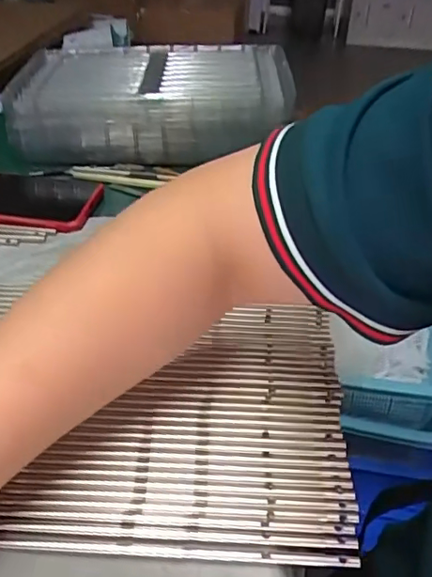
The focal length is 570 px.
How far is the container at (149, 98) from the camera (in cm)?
63.3
